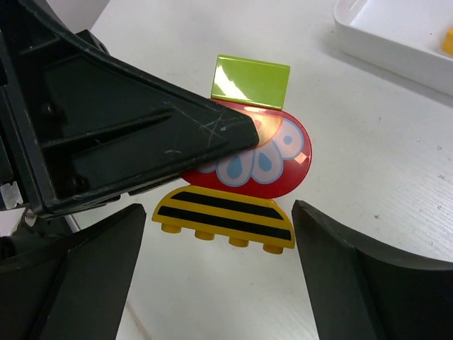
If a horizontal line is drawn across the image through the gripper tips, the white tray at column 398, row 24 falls above it.
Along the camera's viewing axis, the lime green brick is 119 millimeters out.
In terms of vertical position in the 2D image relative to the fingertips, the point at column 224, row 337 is further down.
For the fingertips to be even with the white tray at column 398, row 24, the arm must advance 147 millimeters.
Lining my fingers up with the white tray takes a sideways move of 141 millimeters right.
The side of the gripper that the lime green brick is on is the right.
